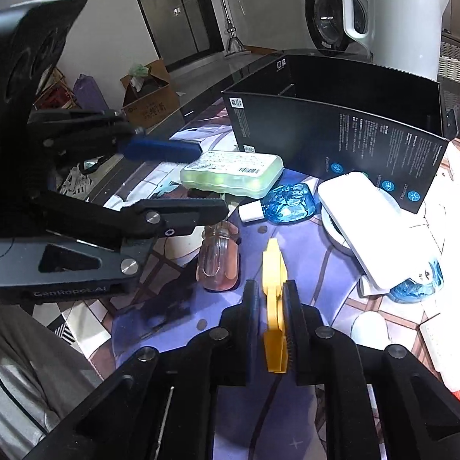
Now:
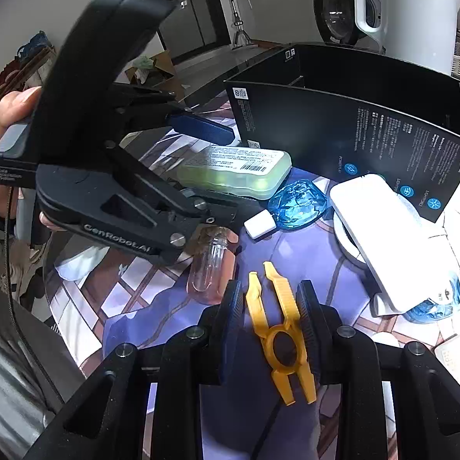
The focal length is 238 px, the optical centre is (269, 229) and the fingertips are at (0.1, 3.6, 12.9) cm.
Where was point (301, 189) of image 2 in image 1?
[292, 189]
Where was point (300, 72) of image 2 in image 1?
[291, 81]
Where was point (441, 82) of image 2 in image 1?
[421, 85]
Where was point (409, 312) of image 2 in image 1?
[392, 291]
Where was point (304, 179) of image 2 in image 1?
[295, 179]
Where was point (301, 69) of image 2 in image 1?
[292, 78]
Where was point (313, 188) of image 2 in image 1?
[302, 188]
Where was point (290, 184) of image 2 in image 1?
[281, 185]
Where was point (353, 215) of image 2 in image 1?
[339, 209]
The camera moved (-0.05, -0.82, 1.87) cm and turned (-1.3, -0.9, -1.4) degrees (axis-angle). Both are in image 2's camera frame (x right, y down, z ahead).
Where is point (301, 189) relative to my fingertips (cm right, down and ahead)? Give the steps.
Same point in image 1: (292, 189)
Lens distortion: small
Without the rotation = (292, 189) rotated by (1.3, 0.9, 1.4) degrees = (297, 184)
Shift in y = 184 - 189 = -5 px, too small to triangulate
Estimated depth ≈ 16.1 cm
Right of the camera = (x - centre x) * depth / focal length = (301 - 269) * 16.1 / 238 = 2.2 cm
Down from the camera = (y - centre y) * depth / focal length = (189 - 229) * 16.1 / 238 = -2.7 cm
Offset = (right, down, depth) - fingertips = (2.2, -2.7, 16.1) - (0.1, 3.6, 12.9) = (2.1, -6.3, 3.2) cm
Between the fingers? no
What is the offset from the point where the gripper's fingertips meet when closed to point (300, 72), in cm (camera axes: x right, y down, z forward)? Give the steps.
Same point in image 1: (291, 81)
Lens distortion: too large to triangulate
Estimated depth ≈ 22.0 cm
Right of the camera ≈ 3.5 cm
Down from the camera ≈ -17.3 cm
Offset = (right, down, depth) - fingertips = (3.5, -17.3, 22.0) - (0.1, 3.6, 12.9) = (3.4, -20.9, 9.1) cm
Between the fingers? no
